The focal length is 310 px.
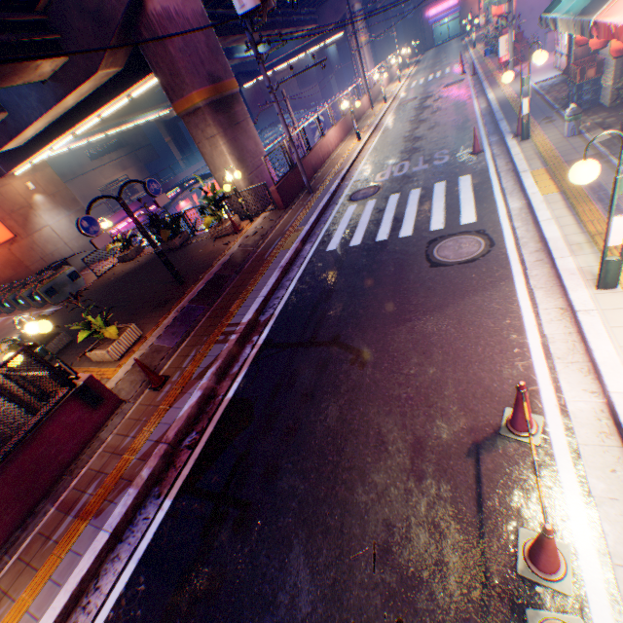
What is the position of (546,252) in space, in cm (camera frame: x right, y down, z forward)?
(440, -110, 583)

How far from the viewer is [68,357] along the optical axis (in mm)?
9758

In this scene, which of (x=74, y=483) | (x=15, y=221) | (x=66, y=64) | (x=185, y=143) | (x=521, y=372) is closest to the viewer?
(x=521, y=372)

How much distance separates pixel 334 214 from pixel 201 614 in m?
10.9

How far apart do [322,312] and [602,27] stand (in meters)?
7.21

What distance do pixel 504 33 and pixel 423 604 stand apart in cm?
2471

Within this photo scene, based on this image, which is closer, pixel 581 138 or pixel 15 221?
pixel 581 138

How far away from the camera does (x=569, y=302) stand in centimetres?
466

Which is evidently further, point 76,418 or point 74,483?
point 76,418

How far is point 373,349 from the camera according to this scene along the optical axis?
5.66m

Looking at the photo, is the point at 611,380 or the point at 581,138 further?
the point at 581,138

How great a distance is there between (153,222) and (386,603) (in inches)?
617

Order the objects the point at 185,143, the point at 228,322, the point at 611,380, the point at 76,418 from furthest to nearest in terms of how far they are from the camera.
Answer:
the point at 185,143, the point at 228,322, the point at 76,418, the point at 611,380

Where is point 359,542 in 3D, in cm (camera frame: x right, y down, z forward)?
(54, 260, 350)

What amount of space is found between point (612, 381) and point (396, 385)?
8.28ft

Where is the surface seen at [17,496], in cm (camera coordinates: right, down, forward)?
(-499, 314, 527)

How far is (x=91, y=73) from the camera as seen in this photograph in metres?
11.8

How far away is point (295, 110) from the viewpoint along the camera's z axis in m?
47.7

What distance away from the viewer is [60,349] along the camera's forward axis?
406 inches

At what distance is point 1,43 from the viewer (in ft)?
32.2

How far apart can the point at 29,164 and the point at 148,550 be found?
24.2 metres

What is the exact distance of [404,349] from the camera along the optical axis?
17.7ft

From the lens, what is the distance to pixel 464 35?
2020 inches
